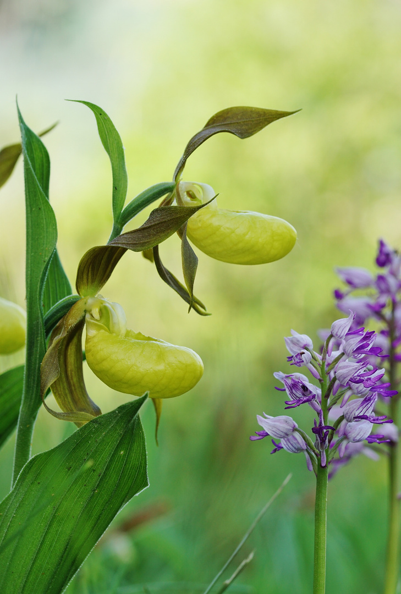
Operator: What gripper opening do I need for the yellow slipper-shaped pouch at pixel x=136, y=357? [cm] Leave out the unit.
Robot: 1.7
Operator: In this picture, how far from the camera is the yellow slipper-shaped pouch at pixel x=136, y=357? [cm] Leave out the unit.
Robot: 20.2
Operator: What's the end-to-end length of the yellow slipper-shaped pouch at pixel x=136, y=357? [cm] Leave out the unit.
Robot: 3.4
